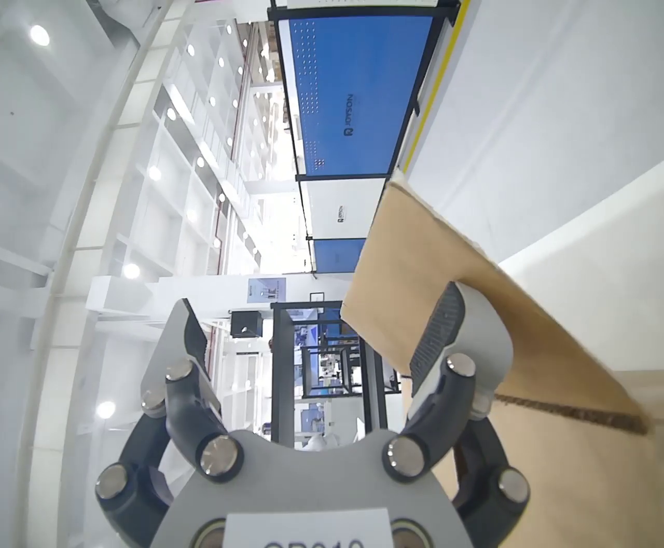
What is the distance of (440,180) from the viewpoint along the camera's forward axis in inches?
74.80

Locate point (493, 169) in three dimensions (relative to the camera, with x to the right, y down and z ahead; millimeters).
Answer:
(918, -551, 1276)

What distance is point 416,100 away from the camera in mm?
2111

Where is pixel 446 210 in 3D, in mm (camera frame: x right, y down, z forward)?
(932, -459, 1825)

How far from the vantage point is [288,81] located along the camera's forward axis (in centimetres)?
192.3

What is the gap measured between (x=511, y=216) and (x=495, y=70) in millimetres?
769

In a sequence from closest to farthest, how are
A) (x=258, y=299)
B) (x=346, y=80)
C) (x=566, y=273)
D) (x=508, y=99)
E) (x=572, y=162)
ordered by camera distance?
(x=566, y=273) < (x=572, y=162) < (x=508, y=99) < (x=346, y=80) < (x=258, y=299)

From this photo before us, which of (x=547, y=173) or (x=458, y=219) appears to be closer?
(x=547, y=173)

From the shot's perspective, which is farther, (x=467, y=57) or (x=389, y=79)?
(x=389, y=79)

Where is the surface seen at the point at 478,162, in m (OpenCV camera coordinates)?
(0.920, -0.647, 1.407)

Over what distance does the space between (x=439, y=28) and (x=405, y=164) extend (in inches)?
47.41

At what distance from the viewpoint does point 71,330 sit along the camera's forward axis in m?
3.23

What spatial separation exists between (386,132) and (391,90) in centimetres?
40.2

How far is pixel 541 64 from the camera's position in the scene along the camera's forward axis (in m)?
0.89

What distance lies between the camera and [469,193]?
59.83 inches

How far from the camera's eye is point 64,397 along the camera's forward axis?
118.37 inches

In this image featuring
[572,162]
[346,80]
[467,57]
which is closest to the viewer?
[572,162]

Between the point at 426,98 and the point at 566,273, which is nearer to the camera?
the point at 566,273

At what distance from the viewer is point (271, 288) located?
156.54 inches

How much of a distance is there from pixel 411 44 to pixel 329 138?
1.00 metres

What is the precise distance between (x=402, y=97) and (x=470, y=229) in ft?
4.54

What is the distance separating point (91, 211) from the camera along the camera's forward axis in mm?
3663

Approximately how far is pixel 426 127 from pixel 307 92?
1.06 m
